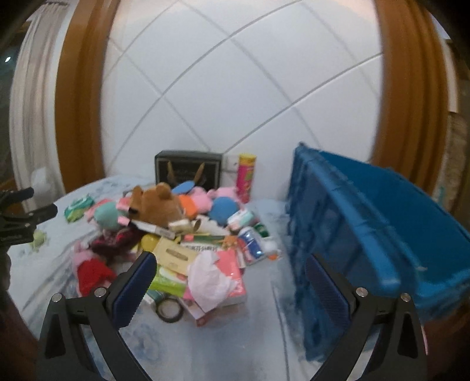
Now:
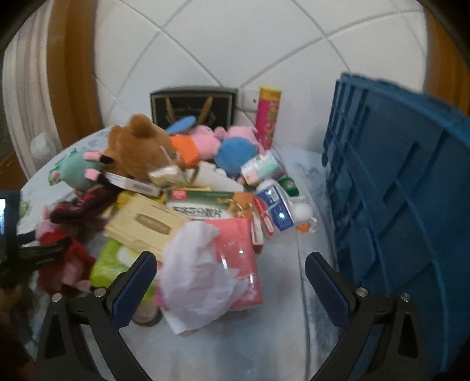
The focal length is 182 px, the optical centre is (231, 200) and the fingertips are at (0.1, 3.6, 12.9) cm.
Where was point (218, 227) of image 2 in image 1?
[218, 255]
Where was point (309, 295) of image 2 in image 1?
[278, 296]
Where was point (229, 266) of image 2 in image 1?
[226, 275]
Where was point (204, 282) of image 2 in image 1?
[214, 280]
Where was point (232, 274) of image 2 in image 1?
[228, 278]
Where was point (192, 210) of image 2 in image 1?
[198, 248]
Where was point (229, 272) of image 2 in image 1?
[227, 277]
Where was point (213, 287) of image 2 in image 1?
[218, 284]
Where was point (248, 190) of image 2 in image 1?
[233, 234]
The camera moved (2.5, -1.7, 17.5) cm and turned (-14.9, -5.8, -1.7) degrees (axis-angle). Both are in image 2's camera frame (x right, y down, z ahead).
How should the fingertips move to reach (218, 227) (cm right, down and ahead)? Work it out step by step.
Match in image 1: (218, 255)
Lens distortion: too large to triangulate
Depth ≈ 22.2 cm
Right of the camera ≈ -1.7 cm
Down from the camera ≈ 3.4 cm
From the fingertips = (right, down, depth) − fingertips = (-1.7, 3.4, 22.2) − (0.1, 3.6, 12.9) = (-1.8, -0.2, 9.3) cm
Between the fingers? no
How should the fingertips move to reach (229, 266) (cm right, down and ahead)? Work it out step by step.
Match in image 1: (226, 275)
Lens distortion: too large to triangulate
Depth ≈ 19.0 cm
Right of the camera ≈ -0.2 cm
Down from the camera ≈ 7.3 cm
From the fingertips = (right, down, depth) − fingertips = (-0.2, 7.3, 19.0) − (0.1, 3.6, 12.9) = (-0.3, 3.7, 6.1) cm
Between the fingers? no
